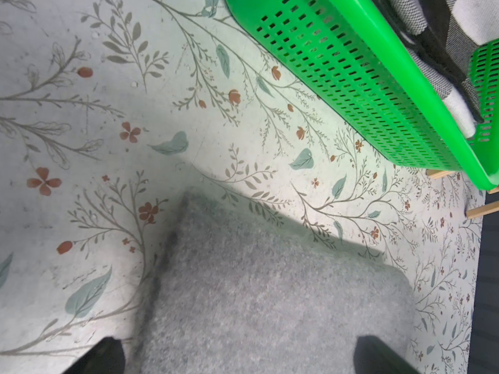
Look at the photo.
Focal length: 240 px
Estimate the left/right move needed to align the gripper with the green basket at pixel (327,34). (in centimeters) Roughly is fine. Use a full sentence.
To line the gripper up with the green basket, it needs to move 6 centimeters to the right.
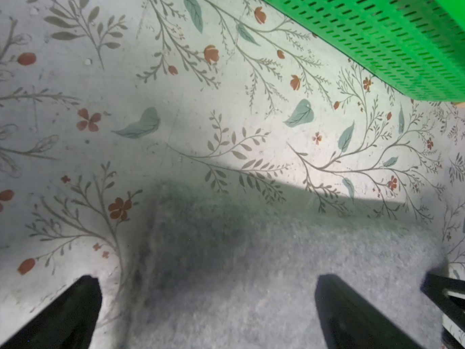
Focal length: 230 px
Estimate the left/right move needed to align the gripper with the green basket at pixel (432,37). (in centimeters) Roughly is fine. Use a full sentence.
To line the gripper up with the green basket at pixel (432,37), it needs to move 14 centimeters to the right.
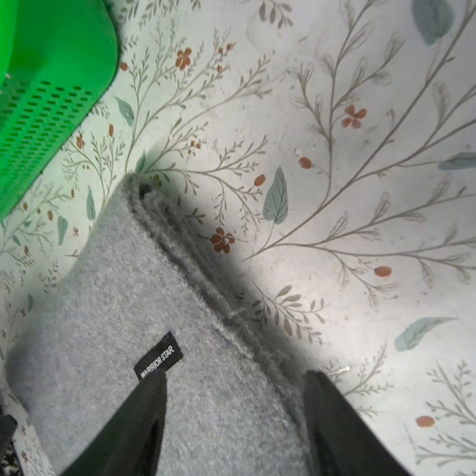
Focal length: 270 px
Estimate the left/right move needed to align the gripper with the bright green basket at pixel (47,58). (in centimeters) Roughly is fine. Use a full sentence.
To line the gripper up with the bright green basket, it needs to move 13 centimeters to the left.
